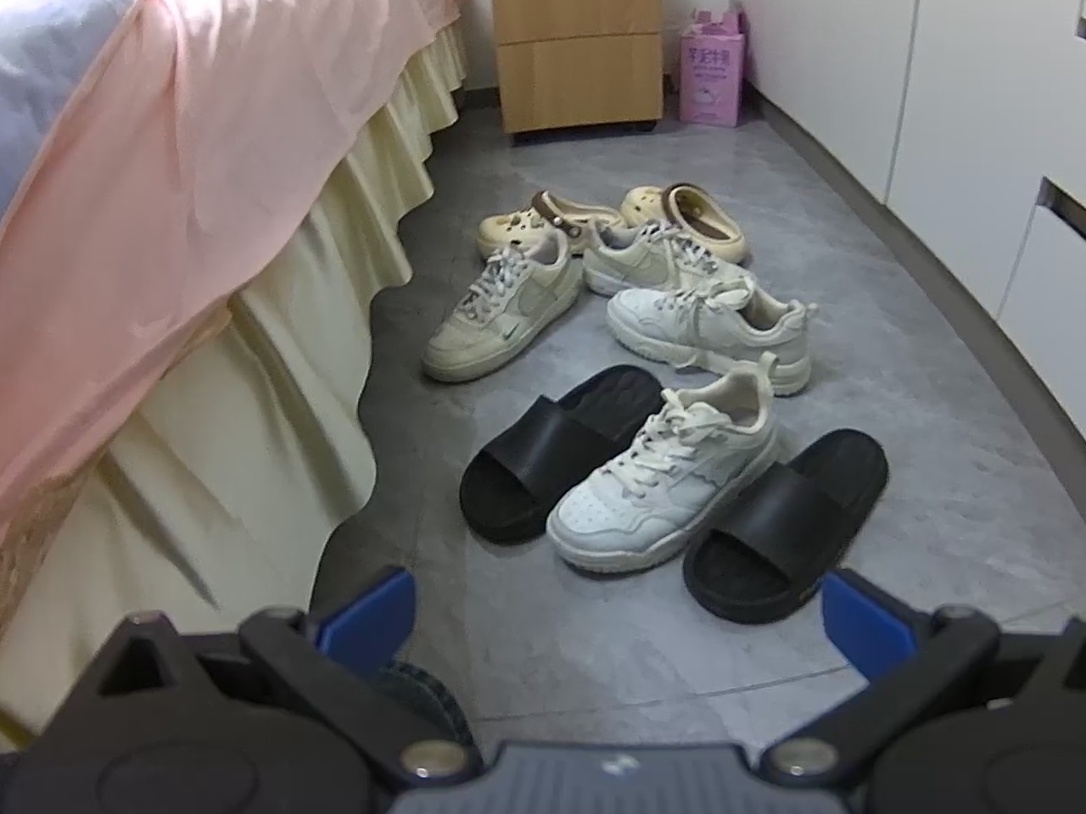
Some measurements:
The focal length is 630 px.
Compared with the white sneaker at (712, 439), does the black slide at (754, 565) have more room between it and the photo's bottom edge?
no
If you spun the picture half a turn, which of the white sneaker or the black slide would sit lower in the frame?
the white sneaker
Want the white sneaker closer to the image centre? Push it from which side, right or left?
right
